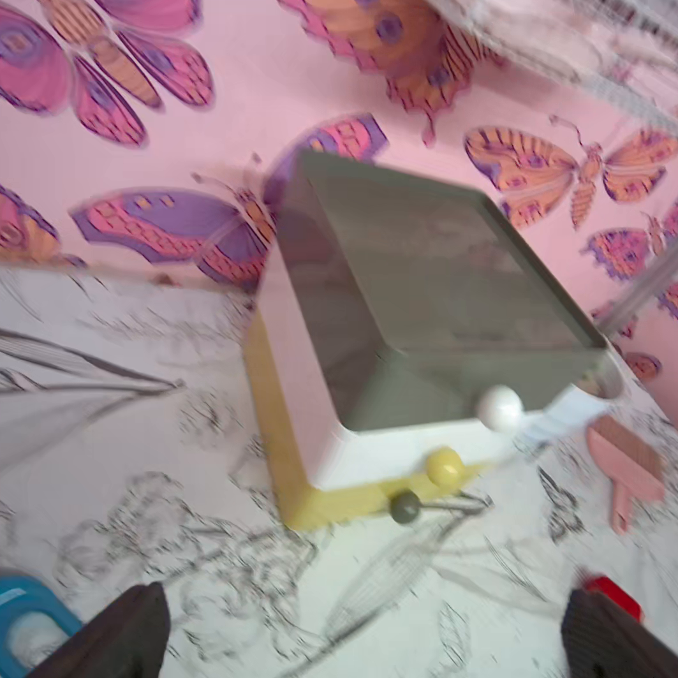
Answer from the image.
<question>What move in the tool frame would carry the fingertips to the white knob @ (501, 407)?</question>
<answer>0.09 metres to the right, then 0.06 metres down, then 0.17 metres forward.</answer>
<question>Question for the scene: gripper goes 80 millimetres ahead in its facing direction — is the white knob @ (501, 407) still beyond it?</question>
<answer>yes</answer>
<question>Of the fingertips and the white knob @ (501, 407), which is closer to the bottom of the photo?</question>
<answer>The fingertips.</answer>
